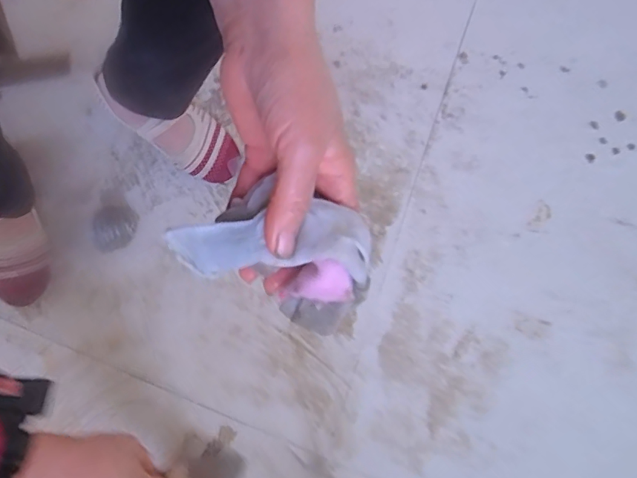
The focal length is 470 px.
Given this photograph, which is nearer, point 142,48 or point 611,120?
point 142,48

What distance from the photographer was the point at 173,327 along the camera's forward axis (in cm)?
60.9

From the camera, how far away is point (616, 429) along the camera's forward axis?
0.63m

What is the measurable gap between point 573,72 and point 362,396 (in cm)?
58.8

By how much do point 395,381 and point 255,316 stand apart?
0.19 m

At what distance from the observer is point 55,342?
585 mm

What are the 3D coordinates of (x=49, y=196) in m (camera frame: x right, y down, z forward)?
(-0.367, -0.059, 0.615)

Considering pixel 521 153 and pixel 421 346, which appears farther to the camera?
pixel 521 153

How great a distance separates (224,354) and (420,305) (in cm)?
26.4

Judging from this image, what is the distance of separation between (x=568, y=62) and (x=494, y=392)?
1.685 ft

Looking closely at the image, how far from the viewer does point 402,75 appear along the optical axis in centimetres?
74.0

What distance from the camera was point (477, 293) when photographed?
0.66 metres

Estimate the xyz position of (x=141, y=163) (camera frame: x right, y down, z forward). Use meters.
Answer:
(-0.254, -0.110, 0.650)

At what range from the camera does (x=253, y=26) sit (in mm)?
223

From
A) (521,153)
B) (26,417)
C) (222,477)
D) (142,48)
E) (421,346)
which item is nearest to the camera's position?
(26,417)

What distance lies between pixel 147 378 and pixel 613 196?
681 mm

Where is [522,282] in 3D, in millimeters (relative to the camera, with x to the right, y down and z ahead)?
(272, 55, 668)

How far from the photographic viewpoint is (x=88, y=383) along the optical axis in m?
0.58

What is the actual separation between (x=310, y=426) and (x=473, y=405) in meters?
0.20

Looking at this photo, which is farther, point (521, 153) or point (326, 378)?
point (521, 153)

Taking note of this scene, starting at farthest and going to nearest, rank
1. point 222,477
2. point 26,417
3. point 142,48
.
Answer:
point 222,477, point 142,48, point 26,417

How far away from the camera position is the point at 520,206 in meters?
0.69

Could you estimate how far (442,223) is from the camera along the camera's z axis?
68.0 centimetres
